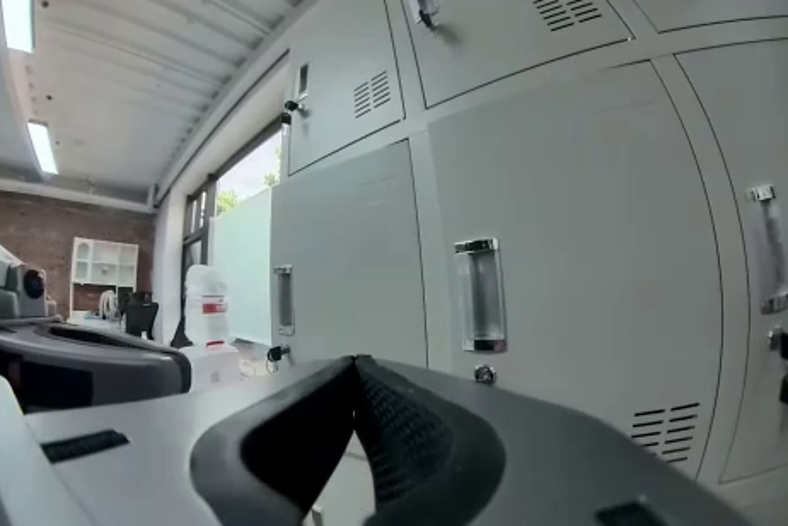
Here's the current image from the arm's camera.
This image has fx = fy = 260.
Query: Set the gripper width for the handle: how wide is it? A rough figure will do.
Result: 47 millimeters
